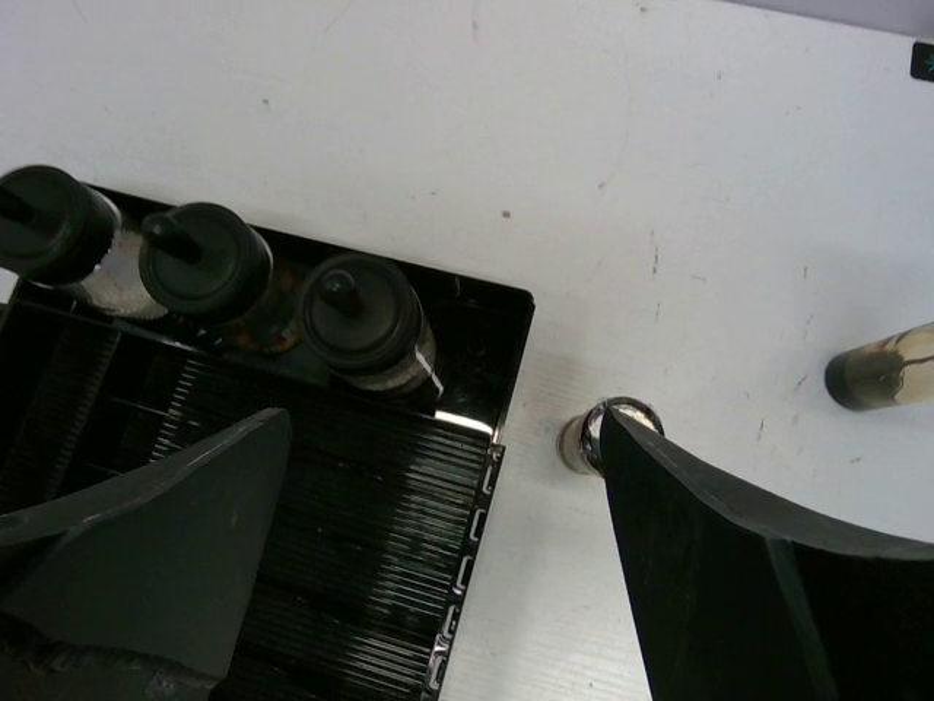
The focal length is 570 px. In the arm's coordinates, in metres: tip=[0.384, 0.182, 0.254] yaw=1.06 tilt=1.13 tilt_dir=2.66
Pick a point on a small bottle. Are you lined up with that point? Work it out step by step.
Small bottle: at (69, 241)
Where the gripper would land if lowered vertically: (472, 469)
Error right in the picture ≈ -0.211 m
Error up in the picture ≈ 0.110 m
Picture right, in the arm's axes = (cos(yaw), sin(yaw)) = (cos(1.06), sin(1.06)) = (0.489, 0.872)
Picture up, in the arm's axes = (-sin(yaw), cos(yaw)) = (-0.872, 0.489)
Move = error right * picture right + error up * picture up = -0.211 * (0.489, 0.872) + 0.110 * (-0.872, 0.489) = (-0.199, -0.130) m
Target = tip + move = (0.384, 0.182) + (-0.199, -0.130) = (0.185, 0.052) m
Distance to move = sqrt((-0.199)^2 + (-0.130)^2) = 0.238 m
Lined up (within 0.02 m)? 0.238 >= 0.02, so no
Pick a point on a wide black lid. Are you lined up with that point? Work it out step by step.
Wide black lid: at (206, 263)
Where the gripper would land if lowered vertically: (472, 469)
Error right in the picture ≈ -0.134 m
Error up in the picture ≈ 0.097 m
Picture right, in the arm's axes = (cos(yaw), sin(yaw)) = (cos(1.06), sin(1.06)) = (0.489, 0.872)
Picture up, in the arm's axes = (-sin(yaw), cos(yaw)) = (-0.872, 0.489)
Move = error right * picture right + error up * picture up = -0.134 * (0.489, 0.872) + 0.097 * (-0.872, 0.489) = (-0.150, -0.069) m
Target = tip + move = (0.384, 0.182) + (-0.150, -0.069) = (0.234, 0.113) m
Distance to move = sqrt((-0.150)^2 + (-0.069)^2) = 0.165 m
Lined up (within 0.02 m)? 0.165 >= 0.02, so no
